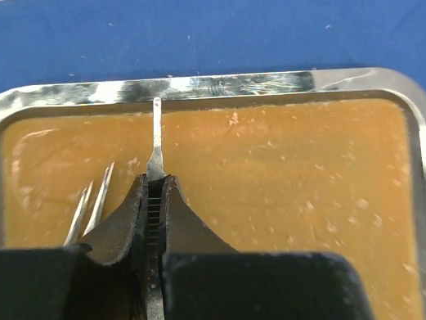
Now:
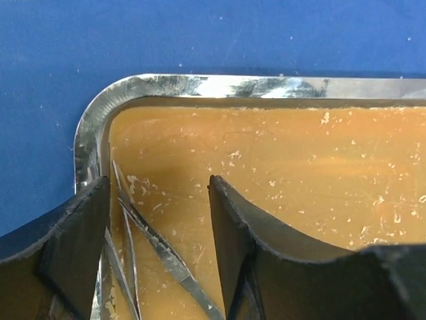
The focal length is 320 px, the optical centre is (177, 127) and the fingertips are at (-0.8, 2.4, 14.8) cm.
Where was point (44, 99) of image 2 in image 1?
out of view
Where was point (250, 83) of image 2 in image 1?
[136, 86]
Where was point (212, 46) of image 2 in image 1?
[103, 53]
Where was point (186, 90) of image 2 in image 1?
[70, 98]
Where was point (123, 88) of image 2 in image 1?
[5, 101]
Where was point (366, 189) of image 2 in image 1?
[290, 194]
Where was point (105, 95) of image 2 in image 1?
out of view
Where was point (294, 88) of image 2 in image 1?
[187, 89]
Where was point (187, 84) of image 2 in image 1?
[70, 93]
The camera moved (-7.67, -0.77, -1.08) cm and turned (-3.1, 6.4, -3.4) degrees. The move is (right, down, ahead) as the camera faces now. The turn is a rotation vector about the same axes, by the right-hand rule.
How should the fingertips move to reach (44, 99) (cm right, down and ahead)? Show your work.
Match in image 1: out of view, so can't triangulate
Depth by eye ≈ 16.3 cm
Right of the camera = (x - centre x) · depth / focal length = (44 - 177) · 16.3 / 320 = -6.8 cm
Down from the camera = (y - centre y) · depth / focal length = (99 - 127) · 16.3 / 320 = -1.4 cm
Offset = (right, down, depth) - fingertips = (-6.8, -1.4, 16.3) - (-0.8, 2.4, 14.8) = (-6.0, -3.8, 1.5) cm
Between the fingers? no
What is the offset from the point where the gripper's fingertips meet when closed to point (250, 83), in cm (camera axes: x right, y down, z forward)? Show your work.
Match in image 1: (136, 86)
Lens distortion: small
With the camera's turn undone = (136, 86) rotated by (3.1, -6.4, 3.4) degrees = (102, 64)
Shift in x = 102 - 250 = -148 px
Pixels from centre = 102 - 177 = -75 px
Depth = (focal length · move right - pixels from centre · move ahead) / shift = (320 · (-7.67) - (-75) · (-1.08)) / (-148) = (-2454.4 - 81) / (-148) = -2535.4 / (-148) = 17.1 cm
Right of the camera = (x - centre x) · depth / focal length = (250 - 177) · 17.1 / 320 = 3.9 cm
Down from the camera = (y - centre y) · depth / focal length = (83 - 127) · 17.1 / 320 = -2.4 cm
Offset = (right, down, depth) - fingertips = (3.9, -2.4, 17.1) - (-0.8, 2.4, 14.8) = (4.7, -4.8, 2.3) cm
Between the fingers? no
